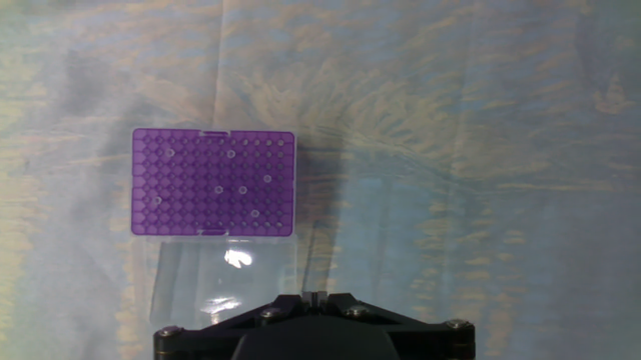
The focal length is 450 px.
> What gripper opening do I need for the purple holder at pixel (x=214, y=176)? A rough figure will do.
about 8 cm
> What length does the purple holder at pixel (x=214, y=176) have? A rough figure will do.
about 12 cm
